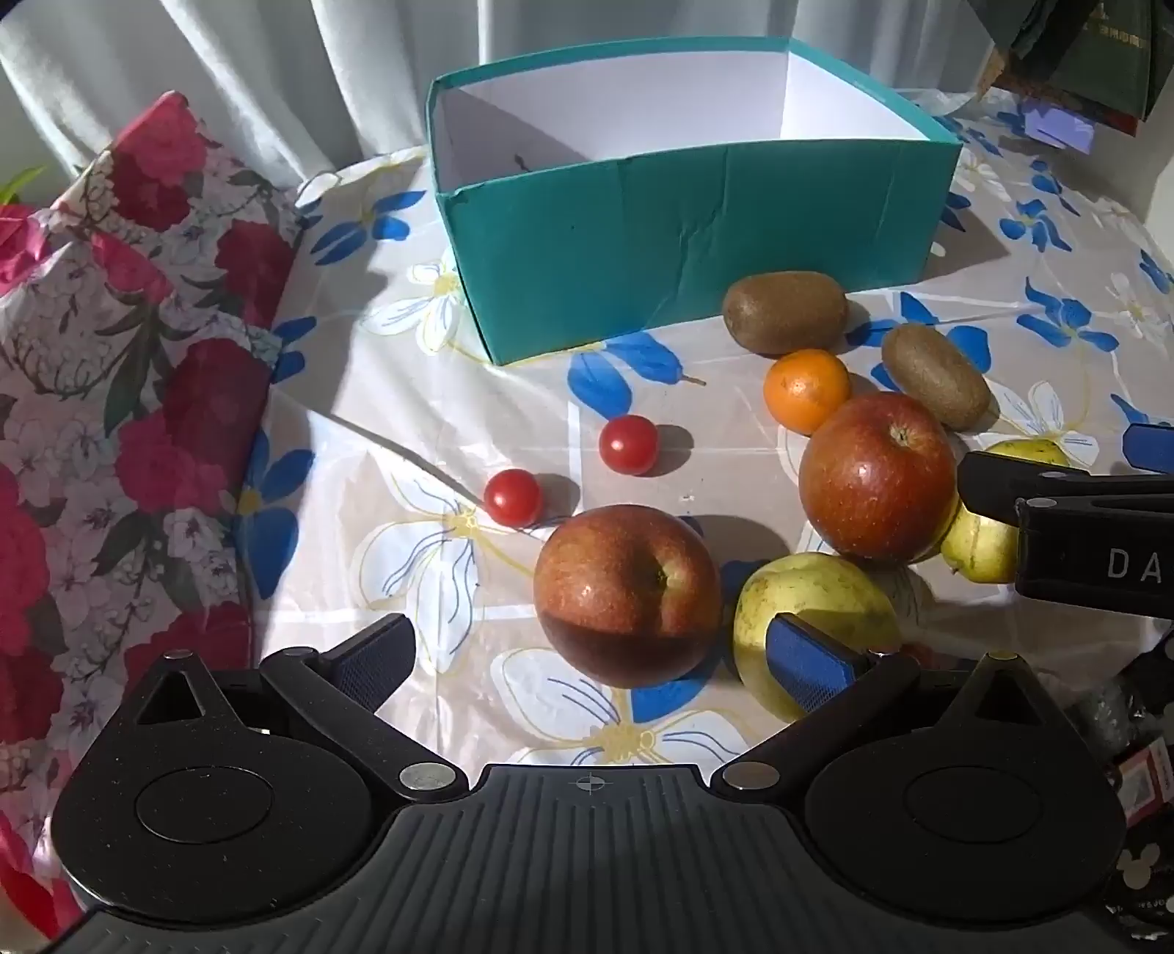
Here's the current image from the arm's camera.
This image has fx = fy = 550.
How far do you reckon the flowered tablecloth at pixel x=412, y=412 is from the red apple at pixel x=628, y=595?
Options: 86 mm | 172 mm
172 mm

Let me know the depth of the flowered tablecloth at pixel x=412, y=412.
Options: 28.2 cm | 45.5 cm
28.2 cm

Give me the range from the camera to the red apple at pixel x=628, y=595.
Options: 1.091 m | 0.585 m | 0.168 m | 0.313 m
0.168 m

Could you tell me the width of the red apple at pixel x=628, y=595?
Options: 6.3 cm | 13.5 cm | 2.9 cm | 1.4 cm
6.3 cm

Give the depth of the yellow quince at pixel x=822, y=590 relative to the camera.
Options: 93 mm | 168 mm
168 mm

